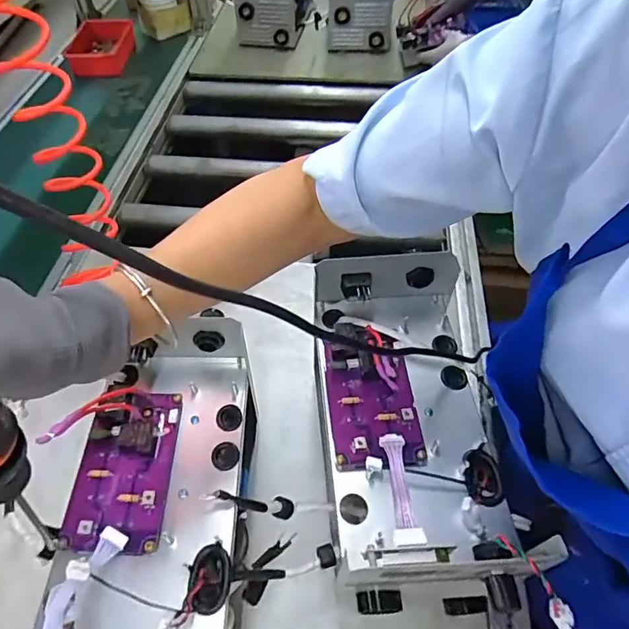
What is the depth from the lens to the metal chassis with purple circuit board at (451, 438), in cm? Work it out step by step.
Opposite edges: (421, 252), (458, 581)
True size across the view ≈ 31.3 cm
Size in pixels = √((458 − 421)² + (581 − 252)²) = 331 px
Focal length ≈ 490 px
Distance from the camera = focal length × true size ÷ size in pixels = 490 × 31.3 ÷ 331 = 46.3 cm
